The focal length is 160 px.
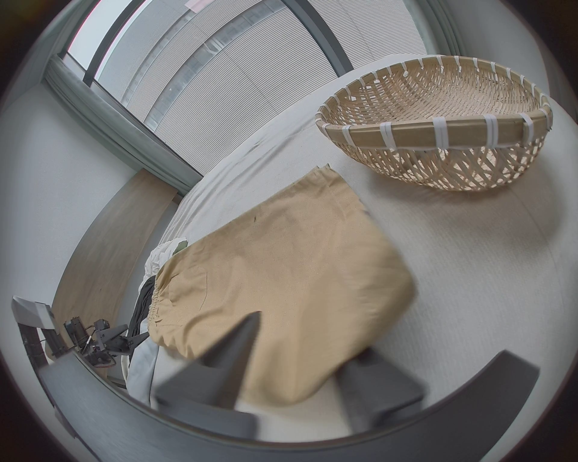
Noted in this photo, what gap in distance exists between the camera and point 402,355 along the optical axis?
69mm

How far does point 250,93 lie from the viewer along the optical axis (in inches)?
32.51

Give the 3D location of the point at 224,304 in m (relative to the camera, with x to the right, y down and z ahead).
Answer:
(-0.066, 0.076, 0.145)

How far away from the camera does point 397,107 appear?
17.7 cm

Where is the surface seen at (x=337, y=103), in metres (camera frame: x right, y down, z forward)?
(0.070, -0.185, 0.180)

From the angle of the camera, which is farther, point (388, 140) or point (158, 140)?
point (158, 140)

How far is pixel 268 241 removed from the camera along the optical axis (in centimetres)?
16.4

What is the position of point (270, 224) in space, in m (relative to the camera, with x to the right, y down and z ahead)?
(-0.020, -0.007, 0.173)

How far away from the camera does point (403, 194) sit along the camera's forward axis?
0.121 m

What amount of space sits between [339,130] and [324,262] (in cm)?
9.8

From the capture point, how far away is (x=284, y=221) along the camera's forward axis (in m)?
0.162

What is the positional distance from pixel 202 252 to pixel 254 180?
0.717 feet

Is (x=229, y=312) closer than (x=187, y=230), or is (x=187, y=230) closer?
(x=229, y=312)

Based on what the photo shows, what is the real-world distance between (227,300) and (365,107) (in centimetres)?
32.4

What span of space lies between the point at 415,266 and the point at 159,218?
138.1 centimetres

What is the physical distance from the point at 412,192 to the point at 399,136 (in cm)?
7.3

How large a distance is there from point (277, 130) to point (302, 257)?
0.598 meters

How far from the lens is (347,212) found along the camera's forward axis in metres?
0.119

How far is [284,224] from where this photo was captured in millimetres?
160

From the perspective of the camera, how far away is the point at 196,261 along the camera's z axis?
22.6 cm

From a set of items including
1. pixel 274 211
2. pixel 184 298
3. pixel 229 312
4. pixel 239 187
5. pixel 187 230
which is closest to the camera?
pixel 229 312

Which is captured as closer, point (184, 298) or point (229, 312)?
point (229, 312)

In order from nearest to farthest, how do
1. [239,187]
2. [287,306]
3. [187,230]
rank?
[287,306]
[239,187]
[187,230]
